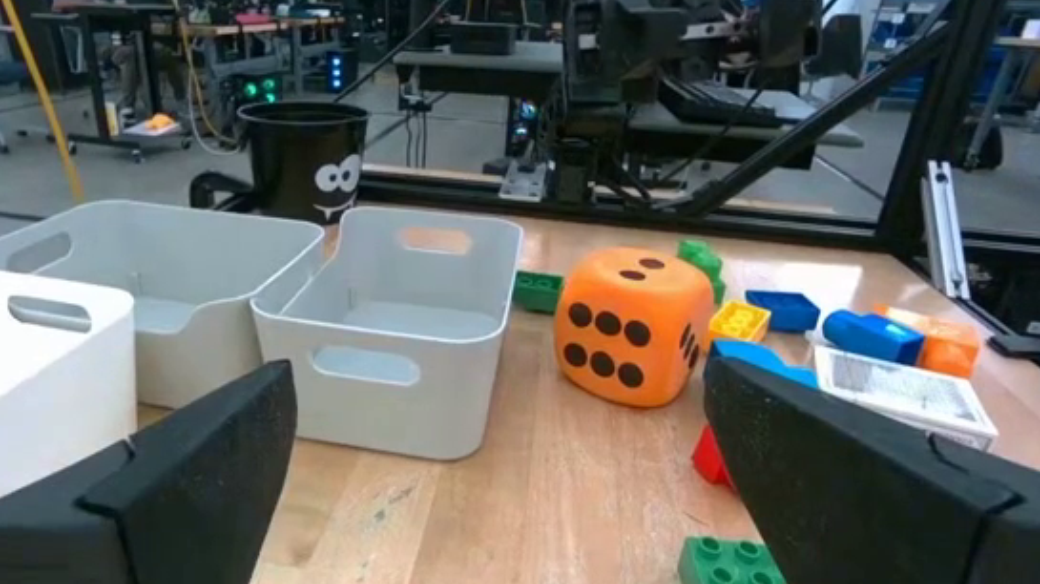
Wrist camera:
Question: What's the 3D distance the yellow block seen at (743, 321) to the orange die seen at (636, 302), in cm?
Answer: Approx. 12.2 cm.

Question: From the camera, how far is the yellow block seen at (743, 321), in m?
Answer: Approx. 0.445 m.

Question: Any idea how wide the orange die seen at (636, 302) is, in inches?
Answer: Approx. 3.6 in.

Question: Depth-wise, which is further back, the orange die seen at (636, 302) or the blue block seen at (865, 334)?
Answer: The blue block.

